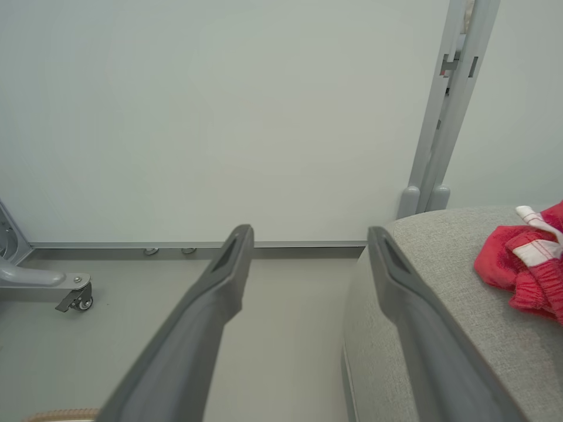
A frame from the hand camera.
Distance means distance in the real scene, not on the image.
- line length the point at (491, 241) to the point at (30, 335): 33.7 in
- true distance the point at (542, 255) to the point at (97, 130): 27.4 in
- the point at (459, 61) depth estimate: 19.1 in
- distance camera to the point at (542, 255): 7.8 in
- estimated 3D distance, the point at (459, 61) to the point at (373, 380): 21.0 in
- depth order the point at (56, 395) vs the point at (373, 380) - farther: the point at (56, 395)
